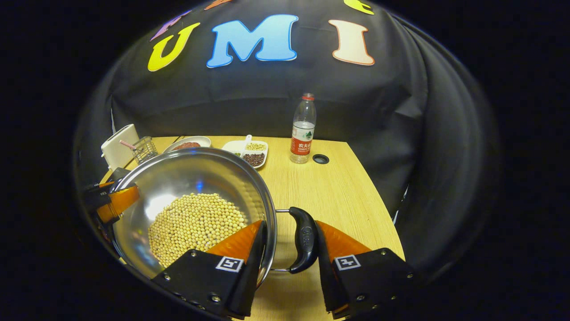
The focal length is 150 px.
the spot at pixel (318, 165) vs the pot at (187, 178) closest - the pot at (187, 178)
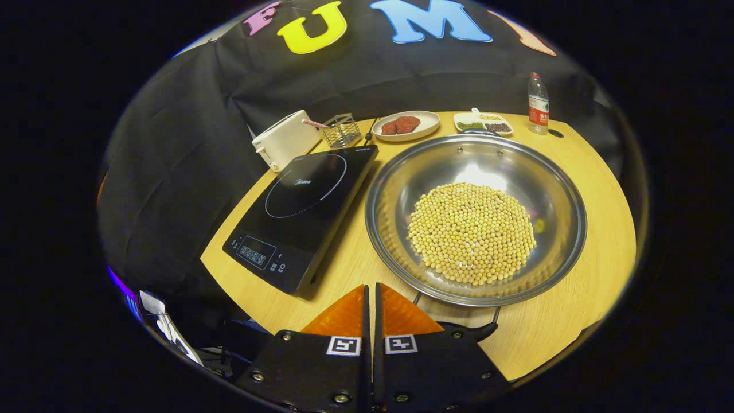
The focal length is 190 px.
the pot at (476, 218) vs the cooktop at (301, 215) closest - the pot
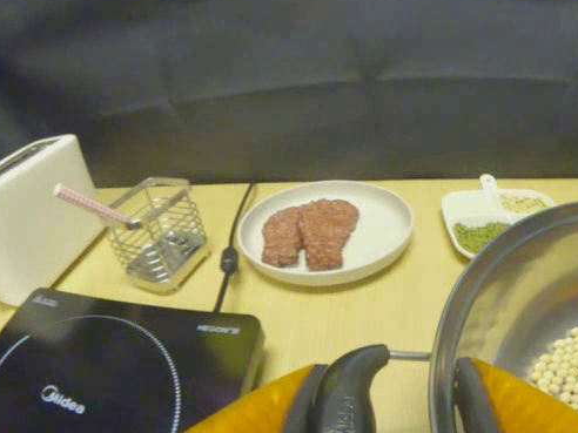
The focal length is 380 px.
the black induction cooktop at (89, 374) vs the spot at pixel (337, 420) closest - the spot at pixel (337, 420)
